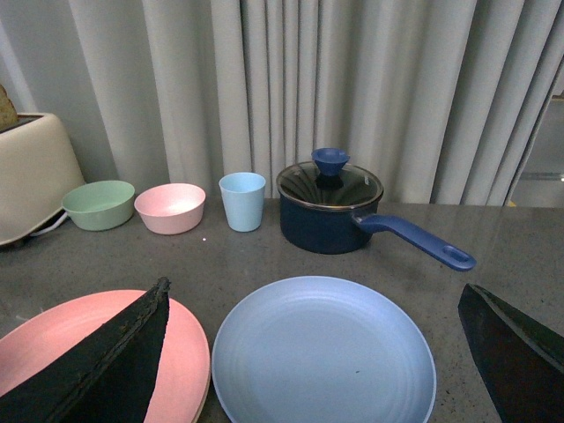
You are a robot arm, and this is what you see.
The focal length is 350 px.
The distance from the fingertips to the pink plate located at 44,338 is 395 mm.
The light blue plate located at 314,348 lies ahead of the gripper tips, along the gripper axis, by 186 mm.
Measured from the fingertips, the long handle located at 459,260 is 329 mm away.
Viewed through the wrist-mounted camera, the light blue plate located at 314,348 is displaced vertically from the gripper's boresight by 251 mm down.
The left/right displacement of the light blue plate located at 314,348 relative to the tool tip is 27 mm right.
